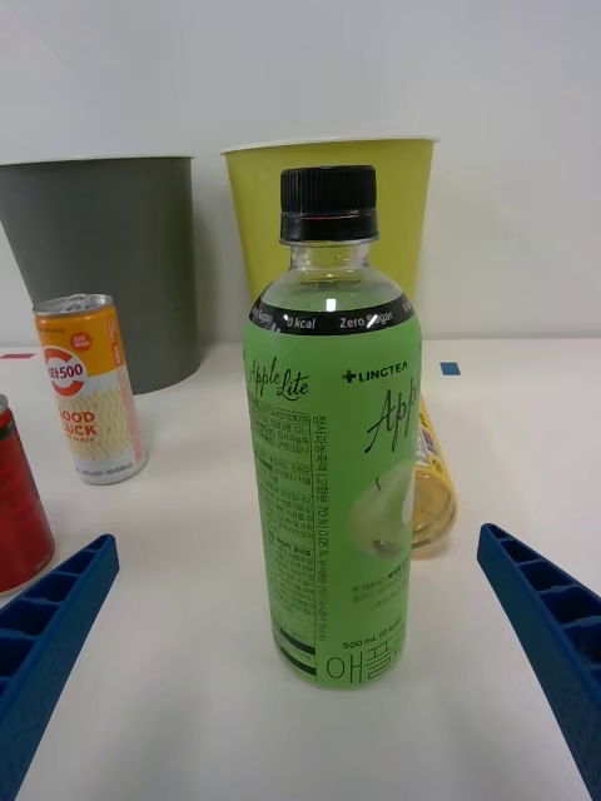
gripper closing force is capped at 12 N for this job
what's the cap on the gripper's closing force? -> 12 N
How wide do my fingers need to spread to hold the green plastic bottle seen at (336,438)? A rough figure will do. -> I'd say 2 inches.
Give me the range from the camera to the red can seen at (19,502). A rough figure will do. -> It's roughly 10 inches from the lens.
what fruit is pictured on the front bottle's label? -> there's a pale green apple pictured on the label.
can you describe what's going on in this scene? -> a green drink bottle with a black cap stands between two blue gripper fingers. behind it are a yellowish bottle, a dark gray bin and a yellow-green bin. an orange and white can and part of a red can are off to the left.
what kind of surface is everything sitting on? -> it's all on a plain, smooth white surface in front of a white wall.
